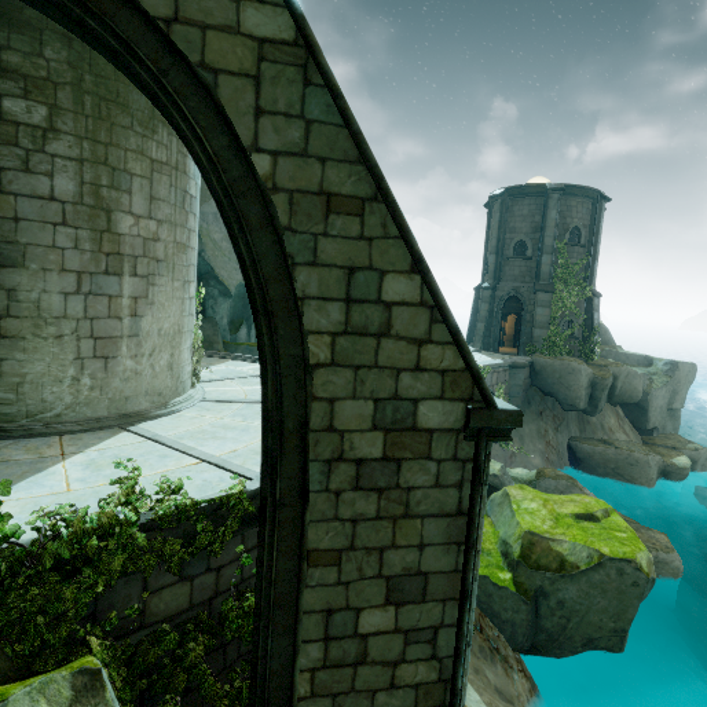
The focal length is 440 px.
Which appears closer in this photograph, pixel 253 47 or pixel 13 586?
pixel 253 47

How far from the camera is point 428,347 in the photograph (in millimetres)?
4149

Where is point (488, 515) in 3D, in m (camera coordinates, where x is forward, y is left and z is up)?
(11.62, -3.63, -4.26)

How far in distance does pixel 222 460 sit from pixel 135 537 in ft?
7.93

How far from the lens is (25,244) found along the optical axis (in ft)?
24.9

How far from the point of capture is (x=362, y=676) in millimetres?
4534

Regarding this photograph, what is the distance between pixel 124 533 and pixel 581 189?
26.5 metres

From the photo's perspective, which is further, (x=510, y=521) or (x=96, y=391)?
(x=510, y=521)

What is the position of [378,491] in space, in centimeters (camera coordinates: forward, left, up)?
(428, -26, -132)

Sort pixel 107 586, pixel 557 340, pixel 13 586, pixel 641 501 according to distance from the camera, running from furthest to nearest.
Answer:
pixel 557 340 → pixel 641 501 → pixel 107 586 → pixel 13 586

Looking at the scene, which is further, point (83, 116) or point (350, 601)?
point (83, 116)

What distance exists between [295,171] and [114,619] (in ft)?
15.8

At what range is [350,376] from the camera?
408cm

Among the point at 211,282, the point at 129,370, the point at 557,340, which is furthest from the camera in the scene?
the point at 557,340

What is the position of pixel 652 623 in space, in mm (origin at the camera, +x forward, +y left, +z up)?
(12477, -8682, -7789)

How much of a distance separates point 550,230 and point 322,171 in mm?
23495

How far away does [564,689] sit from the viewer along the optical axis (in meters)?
10.3

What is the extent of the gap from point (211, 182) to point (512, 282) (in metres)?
24.1

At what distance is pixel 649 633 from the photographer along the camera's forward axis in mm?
12155

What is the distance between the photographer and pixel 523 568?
371 inches

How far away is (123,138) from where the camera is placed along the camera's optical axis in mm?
8186

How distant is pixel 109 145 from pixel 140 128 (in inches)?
28.9

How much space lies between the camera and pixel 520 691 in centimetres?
882
